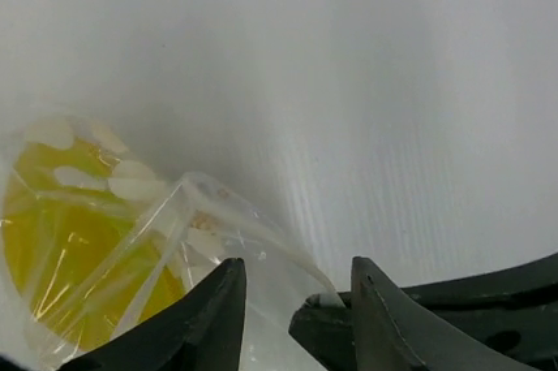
How wide should I open the fingers to get around the yellow fake food @ column 65, row 224? -> approx. 7.3 cm
